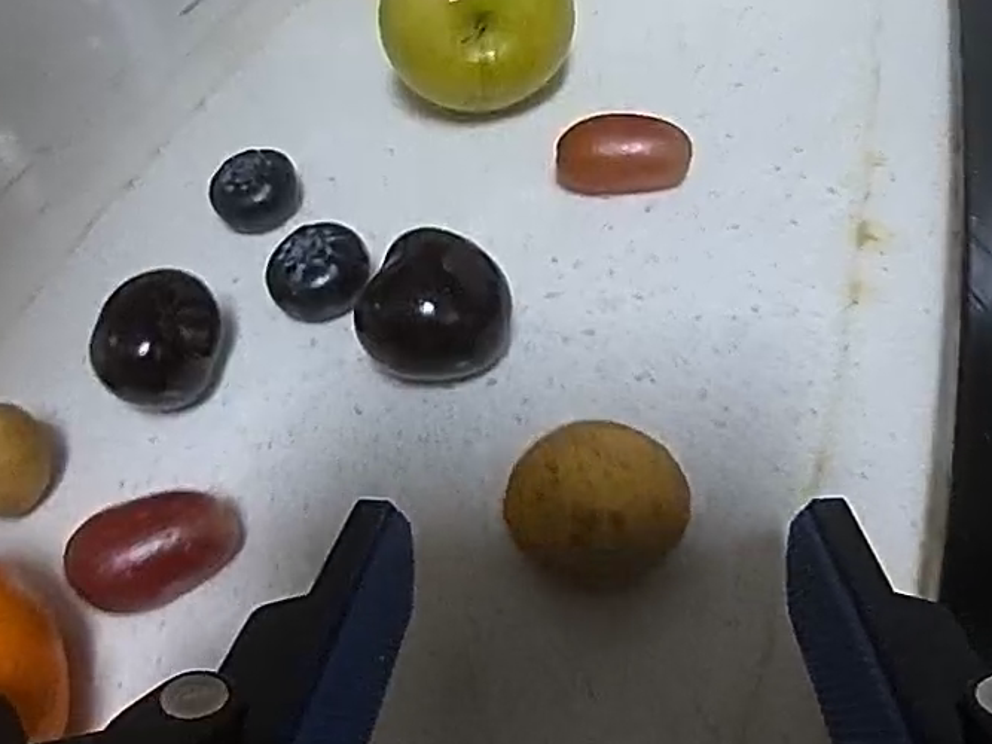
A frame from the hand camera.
**Under the rule 'ignore the small brownish fruit at pixel 598,500 unless it is the farther of it and the green apple from the lens', is the small brownish fruit at pixel 598,500 ignored?**
Yes.

**Would a stick that only spans the distance from the camera to the small brownish fruit at pixel 598,500 be long enough to touch the green apple from the camera?**
No.

